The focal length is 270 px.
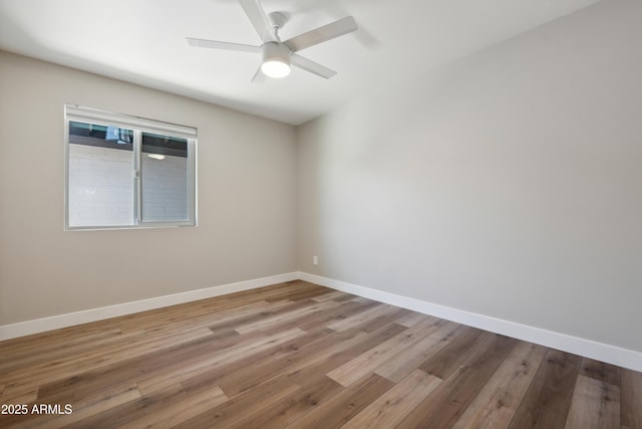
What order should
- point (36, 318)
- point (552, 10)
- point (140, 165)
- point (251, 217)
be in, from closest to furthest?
point (552, 10) < point (36, 318) < point (140, 165) < point (251, 217)

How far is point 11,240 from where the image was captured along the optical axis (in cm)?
228

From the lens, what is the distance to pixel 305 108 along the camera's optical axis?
3.57 meters

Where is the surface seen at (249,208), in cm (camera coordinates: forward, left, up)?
(375, 99, 8)

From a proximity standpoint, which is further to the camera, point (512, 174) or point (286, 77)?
point (286, 77)

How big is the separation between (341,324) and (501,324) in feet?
4.43

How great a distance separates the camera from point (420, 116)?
9.18 ft

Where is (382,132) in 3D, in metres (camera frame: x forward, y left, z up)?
(3.13, -0.71, 0.95)

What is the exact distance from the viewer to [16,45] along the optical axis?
2189 mm

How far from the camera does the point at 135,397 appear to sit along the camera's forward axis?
1521 mm

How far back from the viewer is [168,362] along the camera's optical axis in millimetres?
1888

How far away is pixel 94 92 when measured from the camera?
2637 millimetres

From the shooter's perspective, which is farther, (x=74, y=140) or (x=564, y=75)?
(x=74, y=140)

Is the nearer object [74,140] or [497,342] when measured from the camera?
[497,342]

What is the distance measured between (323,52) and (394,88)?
1.02 m

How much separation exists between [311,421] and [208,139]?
10.3 ft

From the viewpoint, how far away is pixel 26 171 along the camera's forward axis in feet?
7.70

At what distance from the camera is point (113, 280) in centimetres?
272

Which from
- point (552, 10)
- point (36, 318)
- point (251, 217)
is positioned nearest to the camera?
point (552, 10)

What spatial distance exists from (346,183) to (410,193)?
936mm

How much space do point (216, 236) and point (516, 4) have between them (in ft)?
11.6

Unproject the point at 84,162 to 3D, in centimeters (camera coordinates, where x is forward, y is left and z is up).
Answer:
(267, 232, 51)

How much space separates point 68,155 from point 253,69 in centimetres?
192
